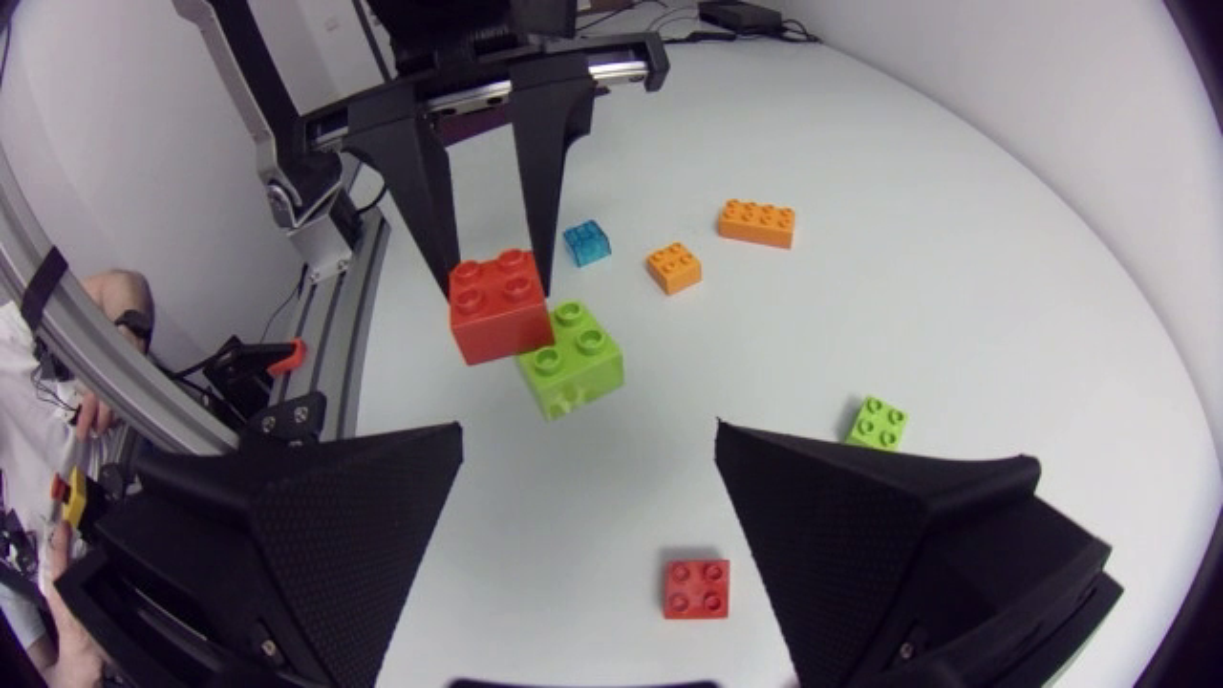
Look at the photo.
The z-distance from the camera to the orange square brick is 32.4 cm.
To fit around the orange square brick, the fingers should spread 3.8 cm.
